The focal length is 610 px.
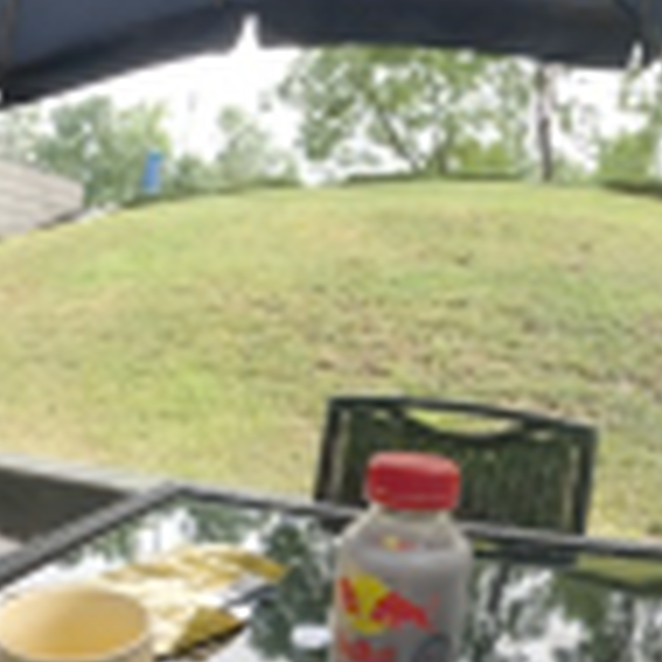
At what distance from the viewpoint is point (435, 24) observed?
1.691 meters

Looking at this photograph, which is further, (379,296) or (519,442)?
(379,296)

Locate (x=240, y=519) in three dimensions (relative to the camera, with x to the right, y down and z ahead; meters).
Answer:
(-0.116, 0.233, 0.737)

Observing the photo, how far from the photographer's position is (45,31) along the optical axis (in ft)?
6.289

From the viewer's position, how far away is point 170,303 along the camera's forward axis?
4142mm

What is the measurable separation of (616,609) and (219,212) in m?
4.860

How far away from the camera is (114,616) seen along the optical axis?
0.973ft

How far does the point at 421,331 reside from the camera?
3.623m

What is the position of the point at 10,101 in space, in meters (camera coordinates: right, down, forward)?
(-1.317, -1.022, 2.144)

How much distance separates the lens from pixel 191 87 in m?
5.139

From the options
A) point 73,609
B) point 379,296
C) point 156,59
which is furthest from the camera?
point 379,296

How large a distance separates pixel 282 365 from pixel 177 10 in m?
2.143

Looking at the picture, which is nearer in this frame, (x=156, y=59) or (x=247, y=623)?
(x=247, y=623)

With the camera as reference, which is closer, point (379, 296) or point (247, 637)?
point (247, 637)

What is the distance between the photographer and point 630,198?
15.018ft

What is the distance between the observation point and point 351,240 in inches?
175.18

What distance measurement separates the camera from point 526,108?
453.2cm

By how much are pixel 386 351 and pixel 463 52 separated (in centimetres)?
206.7

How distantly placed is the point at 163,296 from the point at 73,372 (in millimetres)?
863

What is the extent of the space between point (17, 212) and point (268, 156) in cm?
297.9

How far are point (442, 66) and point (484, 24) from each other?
330.6 cm

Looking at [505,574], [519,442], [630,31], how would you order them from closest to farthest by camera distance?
[505,574]
[519,442]
[630,31]

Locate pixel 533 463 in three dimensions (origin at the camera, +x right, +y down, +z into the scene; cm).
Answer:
(33.7, 21.2, 96.0)
